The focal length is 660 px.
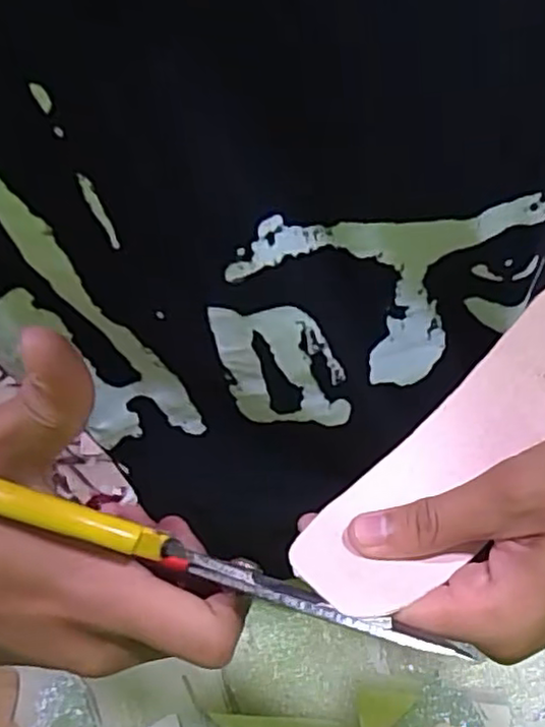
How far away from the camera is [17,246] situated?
273mm

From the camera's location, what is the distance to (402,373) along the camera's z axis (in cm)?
33.5

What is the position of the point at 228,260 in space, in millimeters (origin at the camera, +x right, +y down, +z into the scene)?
(-11, -32, 262)

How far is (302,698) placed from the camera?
59.5cm

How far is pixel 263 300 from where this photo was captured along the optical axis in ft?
0.898

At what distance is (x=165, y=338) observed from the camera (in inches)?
11.94

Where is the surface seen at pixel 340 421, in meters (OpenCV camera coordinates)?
(0.035, 0.029, 0.323)

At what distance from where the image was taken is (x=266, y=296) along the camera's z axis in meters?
0.272

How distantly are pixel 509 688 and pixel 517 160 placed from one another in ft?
1.613

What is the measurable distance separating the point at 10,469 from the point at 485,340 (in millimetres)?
213

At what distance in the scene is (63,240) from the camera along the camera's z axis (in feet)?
0.880

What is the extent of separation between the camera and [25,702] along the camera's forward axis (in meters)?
0.649

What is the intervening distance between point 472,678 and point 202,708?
258 millimetres

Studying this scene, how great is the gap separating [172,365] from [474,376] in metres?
0.139

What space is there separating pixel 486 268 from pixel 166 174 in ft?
0.419

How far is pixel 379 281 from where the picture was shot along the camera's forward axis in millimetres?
295

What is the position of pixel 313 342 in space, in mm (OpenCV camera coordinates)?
(21, -6, 292)
